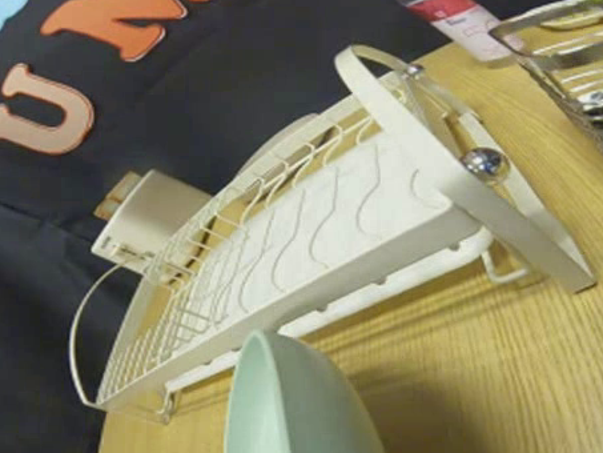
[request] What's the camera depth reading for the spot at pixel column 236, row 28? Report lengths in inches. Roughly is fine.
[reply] around 27 inches
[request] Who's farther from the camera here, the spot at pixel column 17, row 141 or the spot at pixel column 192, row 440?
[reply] the spot at pixel column 17, row 141
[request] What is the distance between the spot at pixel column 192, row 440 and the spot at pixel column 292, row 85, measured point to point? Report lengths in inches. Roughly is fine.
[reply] around 26 inches
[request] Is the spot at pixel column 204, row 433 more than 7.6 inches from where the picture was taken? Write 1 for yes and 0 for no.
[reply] 1
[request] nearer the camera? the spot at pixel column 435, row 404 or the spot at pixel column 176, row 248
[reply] the spot at pixel column 435, row 404
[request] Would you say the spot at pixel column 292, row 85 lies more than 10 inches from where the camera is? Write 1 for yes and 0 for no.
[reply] 1
